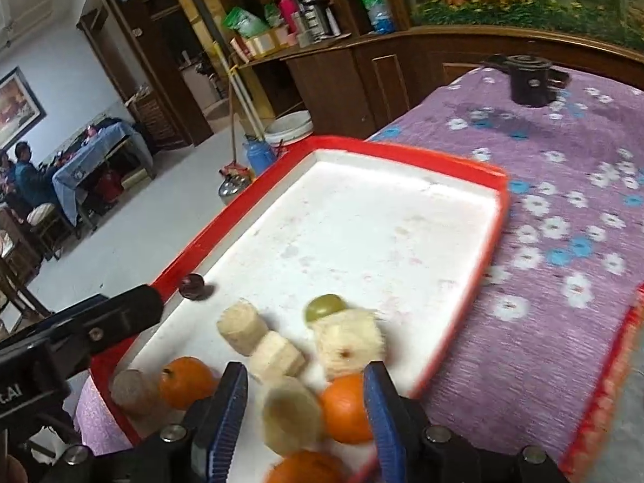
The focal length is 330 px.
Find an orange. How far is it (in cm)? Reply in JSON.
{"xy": [348, 408], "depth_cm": 13.7}
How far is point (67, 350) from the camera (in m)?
0.086
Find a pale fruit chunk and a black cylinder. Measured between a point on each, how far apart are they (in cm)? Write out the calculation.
Pale fruit chunk: at (291, 416), depth ≈ 13.6 cm
Black cylinder: at (532, 80), depth ≈ 28.2 cm
Difference across the image ≈ 43.0 cm
Depth difference = 28.2 - 13.6 = 14.6 cm
Distance = √(difference across the image² + depth difference²) = √(43.0² + 14.6²) = 45.4 cm
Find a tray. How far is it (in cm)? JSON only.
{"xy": [388, 256], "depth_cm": 22.3}
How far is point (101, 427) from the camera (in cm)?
20.8
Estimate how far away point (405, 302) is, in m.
0.195
